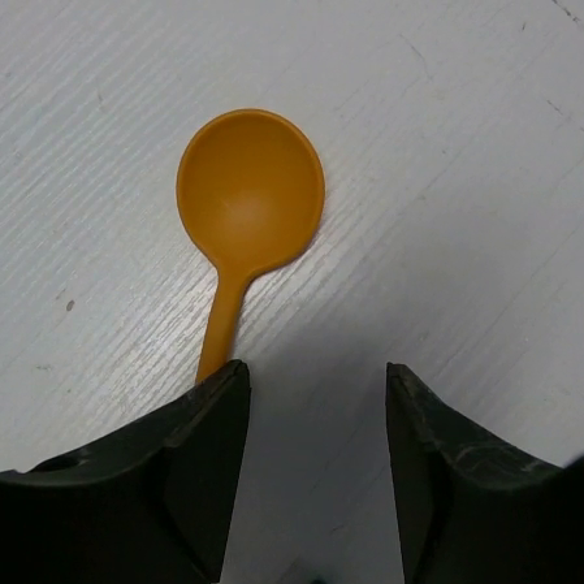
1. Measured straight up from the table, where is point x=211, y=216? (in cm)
0.0 cm
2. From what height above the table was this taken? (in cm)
15.3 cm
